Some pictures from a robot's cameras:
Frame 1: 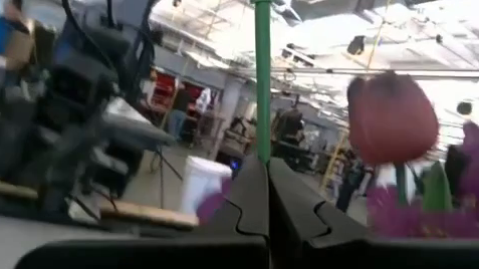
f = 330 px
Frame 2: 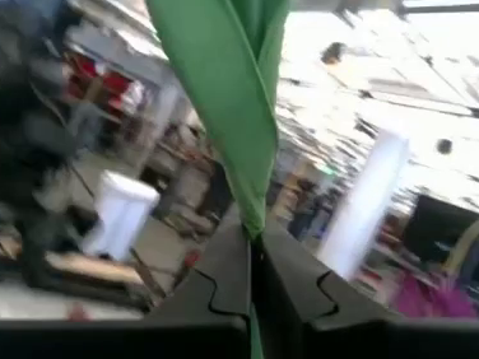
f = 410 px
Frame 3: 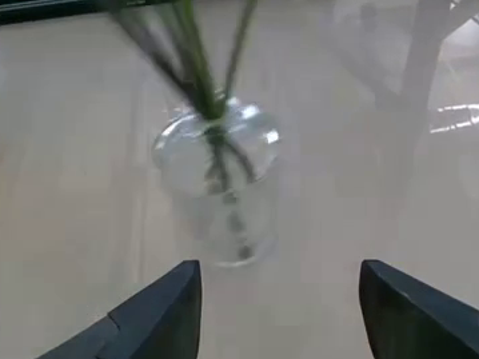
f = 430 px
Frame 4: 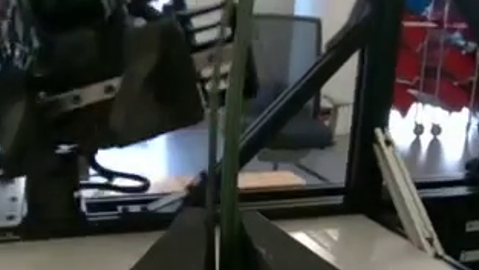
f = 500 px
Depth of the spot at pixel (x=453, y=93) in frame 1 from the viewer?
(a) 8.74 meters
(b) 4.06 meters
(b)
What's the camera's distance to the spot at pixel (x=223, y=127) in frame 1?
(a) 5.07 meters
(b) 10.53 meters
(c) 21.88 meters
(a)
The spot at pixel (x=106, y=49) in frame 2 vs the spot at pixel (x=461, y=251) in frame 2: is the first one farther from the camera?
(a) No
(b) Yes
(b)
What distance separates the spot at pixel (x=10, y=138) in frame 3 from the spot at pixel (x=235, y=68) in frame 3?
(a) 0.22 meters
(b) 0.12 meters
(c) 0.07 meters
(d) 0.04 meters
(a)
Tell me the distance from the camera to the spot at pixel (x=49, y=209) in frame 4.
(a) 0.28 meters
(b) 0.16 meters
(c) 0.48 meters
(c)
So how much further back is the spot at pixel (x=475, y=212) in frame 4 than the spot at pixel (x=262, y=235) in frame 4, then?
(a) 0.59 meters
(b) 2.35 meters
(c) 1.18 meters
(a)
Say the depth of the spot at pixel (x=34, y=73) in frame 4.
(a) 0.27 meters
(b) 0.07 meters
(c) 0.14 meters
(a)
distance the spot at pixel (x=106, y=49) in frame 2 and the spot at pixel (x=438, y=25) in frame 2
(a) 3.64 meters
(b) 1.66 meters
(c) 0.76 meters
(a)
